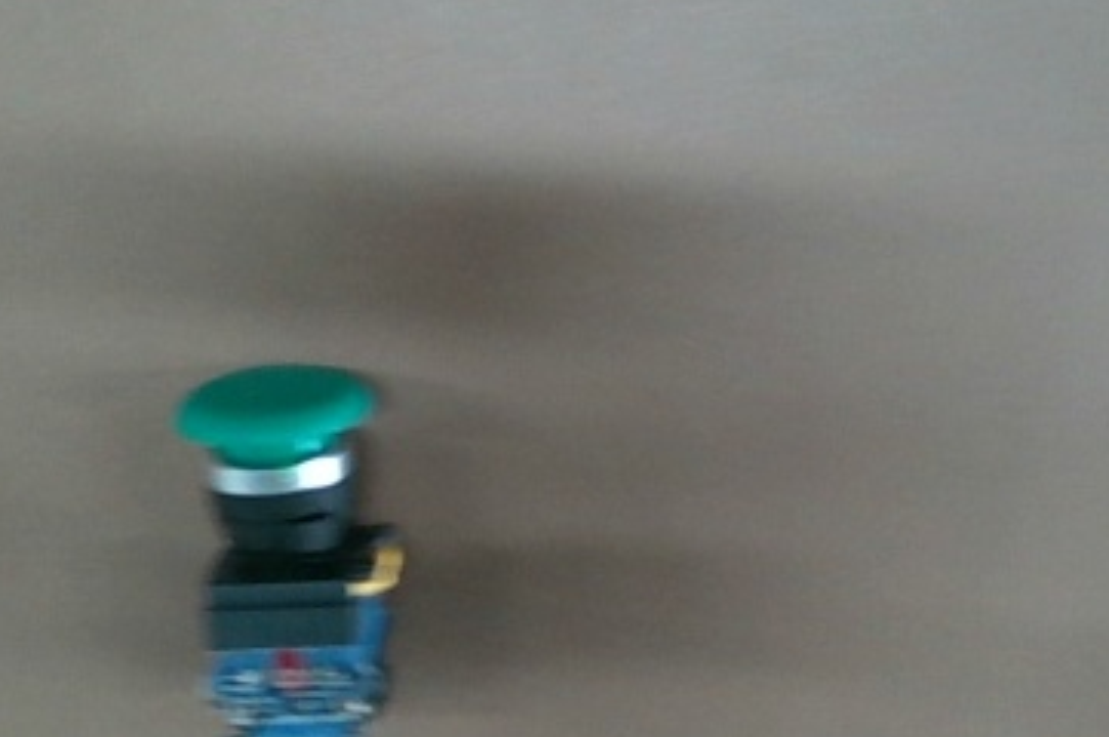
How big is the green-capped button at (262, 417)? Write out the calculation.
Physical span ≈ 3.8 cm
Edge pixels: (176, 417), (367, 417)
Apparent span = 367 - 176 = 191 px
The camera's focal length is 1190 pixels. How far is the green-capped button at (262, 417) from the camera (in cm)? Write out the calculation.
Depth = focal length · physical span / apparent span = 1190 · 3.8 / 191 = 23.7 cm
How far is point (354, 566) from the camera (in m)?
0.246
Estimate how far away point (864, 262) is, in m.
0.257
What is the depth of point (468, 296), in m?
0.258
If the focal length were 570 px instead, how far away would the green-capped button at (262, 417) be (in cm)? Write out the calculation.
Depth = focal length · physical span / apparent span = 570 · 3.8 / 191 = 11.3 cm
